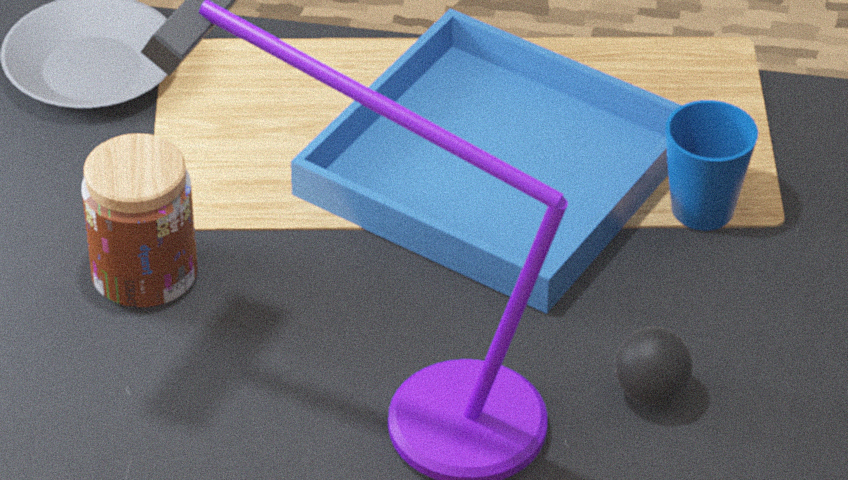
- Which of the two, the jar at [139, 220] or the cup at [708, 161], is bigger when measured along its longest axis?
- The jar is physically larger.
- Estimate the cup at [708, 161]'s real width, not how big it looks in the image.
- It measures about 0.06 m.
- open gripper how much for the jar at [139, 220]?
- Just about 0.08 m.
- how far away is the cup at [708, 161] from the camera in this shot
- Around 1.92 m.
